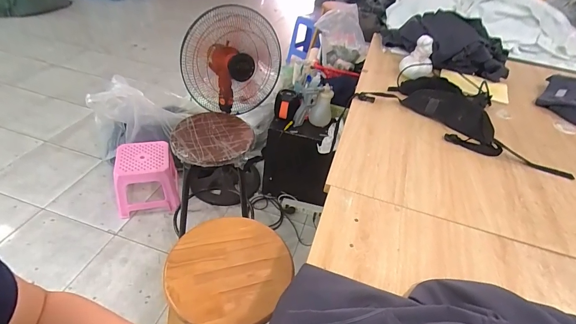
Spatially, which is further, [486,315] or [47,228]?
[47,228]

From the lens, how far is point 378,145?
86.9cm

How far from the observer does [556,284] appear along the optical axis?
592 mm

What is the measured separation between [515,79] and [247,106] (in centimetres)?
114.9

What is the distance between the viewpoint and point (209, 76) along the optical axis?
1.569 m

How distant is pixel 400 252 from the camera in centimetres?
61.1

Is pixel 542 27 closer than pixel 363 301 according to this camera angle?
No

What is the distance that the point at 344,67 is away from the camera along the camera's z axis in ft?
5.448

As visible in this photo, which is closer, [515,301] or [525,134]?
[515,301]

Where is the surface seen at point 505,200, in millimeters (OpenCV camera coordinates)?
(508, 91, 751)

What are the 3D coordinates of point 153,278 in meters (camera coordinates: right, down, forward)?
(-0.561, 0.484, 1.336)

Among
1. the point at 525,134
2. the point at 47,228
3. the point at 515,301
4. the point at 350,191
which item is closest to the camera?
the point at 515,301

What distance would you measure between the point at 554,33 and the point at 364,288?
5.703 ft

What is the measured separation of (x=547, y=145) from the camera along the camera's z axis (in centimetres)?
95.0

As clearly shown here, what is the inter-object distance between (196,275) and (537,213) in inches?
30.65

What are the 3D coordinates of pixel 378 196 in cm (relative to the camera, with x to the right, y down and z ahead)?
(20.2, 7.8, 71.8)

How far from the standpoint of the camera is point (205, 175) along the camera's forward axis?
1796mm

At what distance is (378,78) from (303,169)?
55.7 centimetres

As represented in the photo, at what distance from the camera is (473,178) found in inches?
31.25

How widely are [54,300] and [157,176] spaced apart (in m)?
1.191

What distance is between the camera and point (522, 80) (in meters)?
1.257

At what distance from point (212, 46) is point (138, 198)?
82.9 cm

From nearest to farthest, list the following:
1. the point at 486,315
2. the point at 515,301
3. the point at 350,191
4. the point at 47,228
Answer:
the point at 486,315 < the point at 515,301 < the point at 350,191 < the point at 47,228
